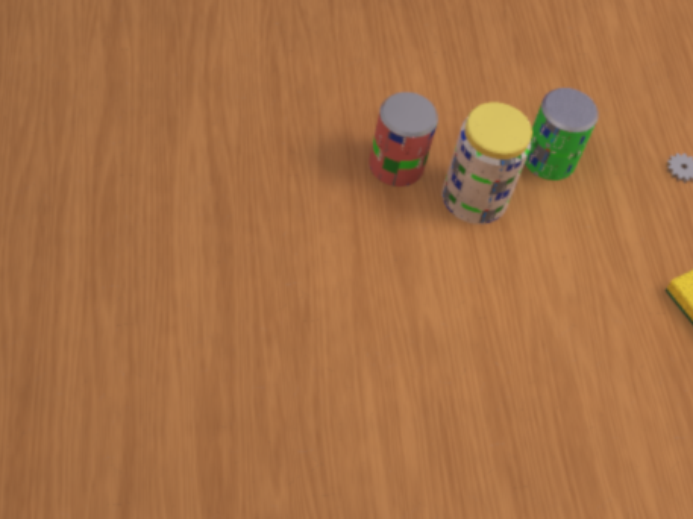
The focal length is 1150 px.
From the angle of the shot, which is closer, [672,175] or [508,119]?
[508,119]

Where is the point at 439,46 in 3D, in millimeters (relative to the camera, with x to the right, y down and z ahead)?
(134, -308, 1652)

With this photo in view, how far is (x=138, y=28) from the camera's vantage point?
5.259 ft

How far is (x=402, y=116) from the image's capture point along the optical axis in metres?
1.424

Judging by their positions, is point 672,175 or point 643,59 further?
point 643,59

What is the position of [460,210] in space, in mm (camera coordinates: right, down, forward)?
(145, -63, 1464)

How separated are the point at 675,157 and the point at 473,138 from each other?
0.364m

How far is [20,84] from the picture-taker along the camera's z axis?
152.2 centimetres

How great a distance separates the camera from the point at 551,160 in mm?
1499

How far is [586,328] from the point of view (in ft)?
4.641

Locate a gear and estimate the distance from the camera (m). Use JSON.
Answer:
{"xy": [683, 167], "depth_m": 1.577}

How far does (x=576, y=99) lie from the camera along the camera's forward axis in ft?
4.837

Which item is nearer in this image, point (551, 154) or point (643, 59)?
point (551, 154)

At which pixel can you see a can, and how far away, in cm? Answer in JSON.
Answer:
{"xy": [560, 134], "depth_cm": 145.6}

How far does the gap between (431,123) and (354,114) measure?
17.1 centimetres

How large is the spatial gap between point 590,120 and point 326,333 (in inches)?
17.10

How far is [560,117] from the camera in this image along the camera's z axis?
1.453 metres

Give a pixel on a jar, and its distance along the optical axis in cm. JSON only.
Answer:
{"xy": [487, 163], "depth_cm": 137.5}

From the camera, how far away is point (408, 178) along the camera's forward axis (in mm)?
1485

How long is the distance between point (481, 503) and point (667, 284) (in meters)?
0.402
